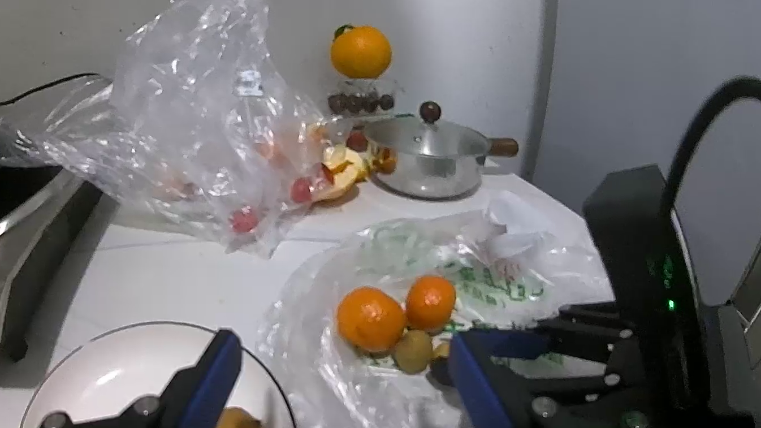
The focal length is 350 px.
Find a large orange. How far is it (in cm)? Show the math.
Pixel: (368, 317)
Opposite edges: (342, 301), (399, 339)
Size in pixels = sqrt((399 - 342)^2 + (339 - 301)^2) = 69 px
True size: about 4.3 cm
Depth = focal length * true size / size in pixels = 350 * 4.3 / 69 = 21.8 cm
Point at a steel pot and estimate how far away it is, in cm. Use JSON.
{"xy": [428, 156], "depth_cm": 37.2}
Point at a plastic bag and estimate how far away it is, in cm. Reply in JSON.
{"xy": [198, 133], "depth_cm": 29.3}
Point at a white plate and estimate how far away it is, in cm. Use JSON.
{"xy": [129, 363], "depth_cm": 18.7}
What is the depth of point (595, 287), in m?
0.244
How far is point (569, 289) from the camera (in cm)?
25.2
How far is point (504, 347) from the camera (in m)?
0.187
